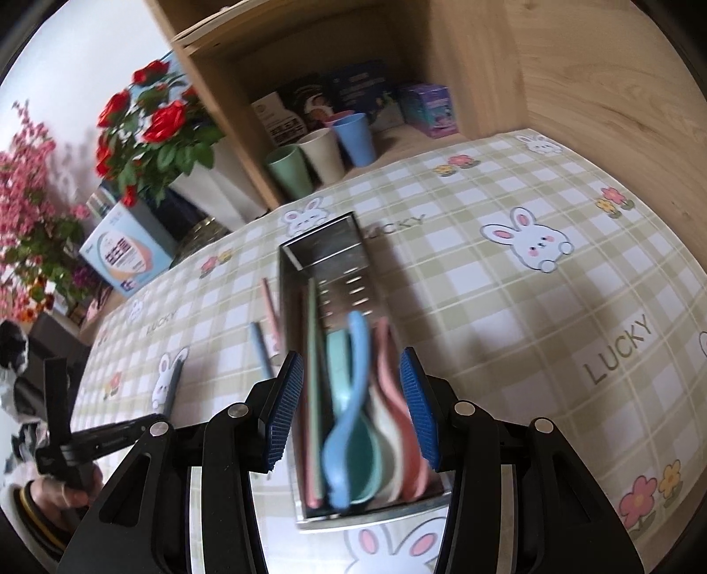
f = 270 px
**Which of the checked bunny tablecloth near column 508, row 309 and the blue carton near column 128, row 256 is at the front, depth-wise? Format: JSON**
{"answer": "checked bunny tablecloth"}

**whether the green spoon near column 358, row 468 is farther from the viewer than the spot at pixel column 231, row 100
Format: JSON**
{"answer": false}

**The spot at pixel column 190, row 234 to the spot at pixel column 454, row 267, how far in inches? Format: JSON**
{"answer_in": 28.7}

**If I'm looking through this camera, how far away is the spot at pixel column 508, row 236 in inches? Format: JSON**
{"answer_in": 9.7}

